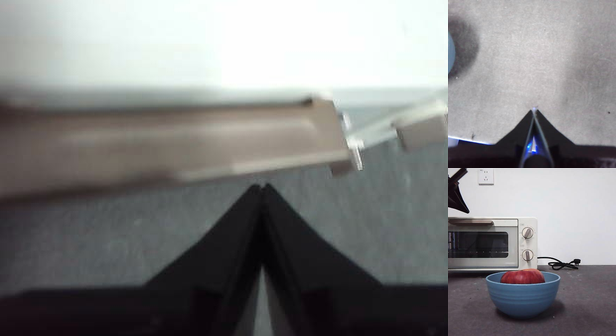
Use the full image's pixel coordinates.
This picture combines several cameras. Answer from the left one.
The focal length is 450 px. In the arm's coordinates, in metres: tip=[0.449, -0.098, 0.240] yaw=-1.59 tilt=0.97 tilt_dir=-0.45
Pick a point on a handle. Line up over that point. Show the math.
Handle: at (155, 148)
Spot straight below the gripper: (236, 228)
Gap right in the image ~ -0.024 m
Gap up in the image ~ 0.024 m
Image right, in the arm's axes = (cos(yaw), sin(yaw)) = (cos(-1.59), sin(-1.59)) = (-0.019, -1.000)
Image up, in the arm's axes = (-sin(yaw), cos(yaw)) = (1.000, -0.019)
Move = gap right * image right + gap up * image up = -0.024 * (-0.019, -1.000) + 0.024 * (1.000, -0.019) = (0.024, 0.024) m
Goal = tip + move = (0.449, -0.098) + (0.024, 0.024) = (0.473, -0.074) m
Distance to move = sqrt(0.024**2 + 0.024**2) = 0.034 m
Lined up to begin with (within 0.02 m)? 0.034 >= 0.02, so no
